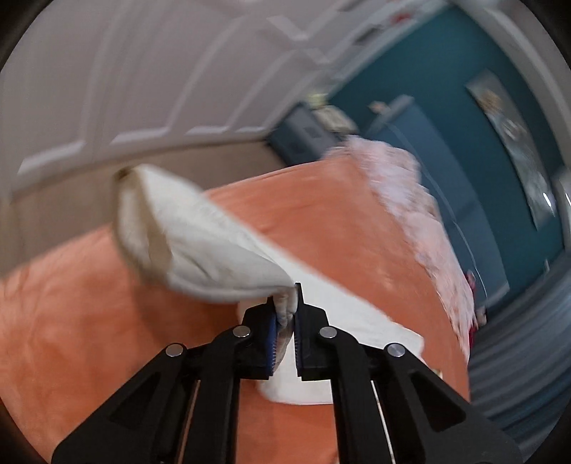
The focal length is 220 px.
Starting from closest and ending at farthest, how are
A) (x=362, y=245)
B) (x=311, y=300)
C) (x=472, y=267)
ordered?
(x=311, y=300), (x=362, y=245), (x=472, y=267)

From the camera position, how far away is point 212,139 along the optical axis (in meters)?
1.067

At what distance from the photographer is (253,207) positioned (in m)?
0.333

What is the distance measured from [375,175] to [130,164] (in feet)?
3.782

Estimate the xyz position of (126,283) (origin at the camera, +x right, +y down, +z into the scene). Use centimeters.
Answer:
(-14.6, 4.8, 16.0)

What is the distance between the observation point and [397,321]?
0.483 metres

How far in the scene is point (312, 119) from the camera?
4.438ft

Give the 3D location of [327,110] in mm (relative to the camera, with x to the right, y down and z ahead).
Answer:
(298, -863, 1374)

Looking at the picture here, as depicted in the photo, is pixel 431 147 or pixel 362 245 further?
pixel 431 147

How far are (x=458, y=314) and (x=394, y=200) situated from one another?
91.1cm

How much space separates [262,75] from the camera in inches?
33.68

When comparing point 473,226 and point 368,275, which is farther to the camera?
point 473,226

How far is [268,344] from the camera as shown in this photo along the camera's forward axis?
73mm

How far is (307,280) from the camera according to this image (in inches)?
11.10

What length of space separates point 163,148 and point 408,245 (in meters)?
1.276

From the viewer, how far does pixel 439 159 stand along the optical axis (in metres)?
1.204

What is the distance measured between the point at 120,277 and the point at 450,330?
4.747ft
